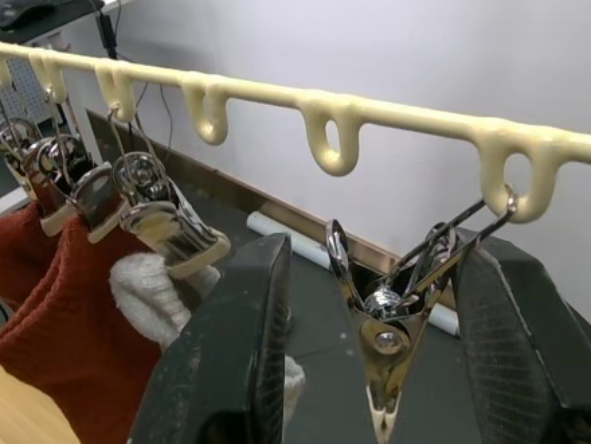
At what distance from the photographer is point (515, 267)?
78 millimetres

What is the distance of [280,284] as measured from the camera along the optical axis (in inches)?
3.36

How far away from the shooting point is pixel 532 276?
3.03 inches

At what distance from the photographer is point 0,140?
19.3 cm

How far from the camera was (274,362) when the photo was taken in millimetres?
74

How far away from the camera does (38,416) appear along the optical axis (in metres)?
0.356

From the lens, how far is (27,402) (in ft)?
1.197

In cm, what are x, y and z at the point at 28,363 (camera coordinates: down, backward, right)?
(5.4, -20.8, -10.2)

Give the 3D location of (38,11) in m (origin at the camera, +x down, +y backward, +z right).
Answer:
(-0.389, -0.963, -0.474)

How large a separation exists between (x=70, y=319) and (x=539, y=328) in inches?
6.98

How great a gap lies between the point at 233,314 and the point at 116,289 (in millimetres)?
127

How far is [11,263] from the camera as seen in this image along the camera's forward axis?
0.213 m

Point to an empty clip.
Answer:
(386, 335)
